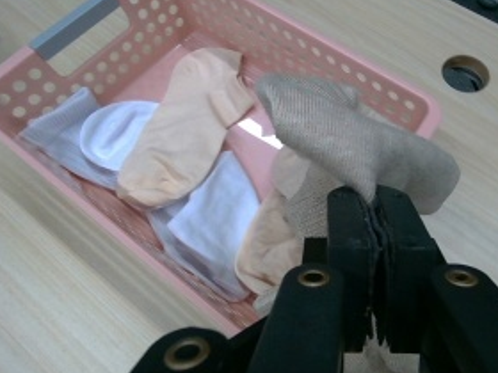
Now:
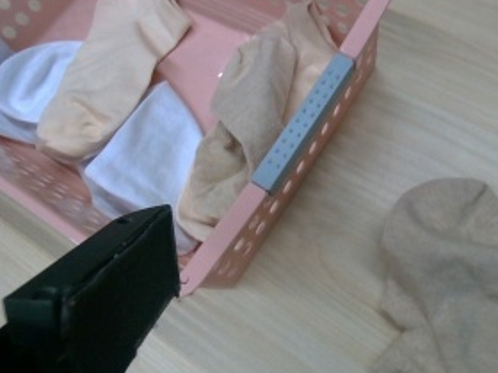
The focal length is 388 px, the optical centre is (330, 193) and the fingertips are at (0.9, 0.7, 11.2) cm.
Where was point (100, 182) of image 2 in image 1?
[179, 235]
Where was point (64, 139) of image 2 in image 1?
[143, 190]
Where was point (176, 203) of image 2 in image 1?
[235, 258]
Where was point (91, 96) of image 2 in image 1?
[171, 157]
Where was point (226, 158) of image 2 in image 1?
[284, 227]
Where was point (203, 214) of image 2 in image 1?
[259, 270]
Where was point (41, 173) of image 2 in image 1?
[116, 214]
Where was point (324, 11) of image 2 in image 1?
[374, 105]
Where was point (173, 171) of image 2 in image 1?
[233, 230]
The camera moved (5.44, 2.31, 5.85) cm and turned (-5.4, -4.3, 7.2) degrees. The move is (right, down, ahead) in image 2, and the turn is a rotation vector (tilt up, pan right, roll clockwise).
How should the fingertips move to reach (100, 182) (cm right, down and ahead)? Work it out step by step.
In image 1: (179, 235)
Lens distortion: small
Corrected for the turn = (179, 235) rotated by (5.4, 4.3, -7.2) degrees = (217, 214)
Parallax in x = 217 - 100 = 117 px
Pixels from centre = 217 - 330 = -113 px
Depth = (focal length × move right - pixels from centre × move ahead) / parallax = (388 × 5.44 - (-113) × 5.85) / 117 = (2110.72 - (-661.05)) / 117 = 2771.77 / 117 = 23.7 cm
Right of the camera ≈ -14.2 cm
Down from the camera ≈ -0.7 cm
Offset = (right, down, depth) - fingertips = (-14.2, -0.7, 23.7) - (0.9, 0.7, 11.2) = (-15.1, -1.4, 12.5) cm
Would closing now pinch that exact spot? no
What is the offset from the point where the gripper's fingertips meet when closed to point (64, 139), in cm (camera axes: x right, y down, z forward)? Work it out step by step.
In image 1: (143, 190)
Lens distortion: small
Corrected for the turn = (143, 190) rotated by (5.4, 4.3, -7.2) degrees = (176, 175)
Parallax in x = 176 - 64 = 112 px
Pixels from centre = 176 - 330 = -154 px
Depth = (focal length × move right - pixels from centre × move ahead) / parallax = (388 × 5.44 - (-154) × 5.85) / 112 = (2110.72 - (-900.9)) / 112 = 3011.62 / 112 = 26.9 cm
Right of the camera ≈ -18.6 cm
Down from the camera ≈ -3.8 cm
Offset = (right, down, depth) - fingertips = (-18.6, -3.8, 26.9) - (0.9, 0.7, 11.2) = (-19.5, -4.5, 15.7) cm
Would closing now pinch that exact spot? no
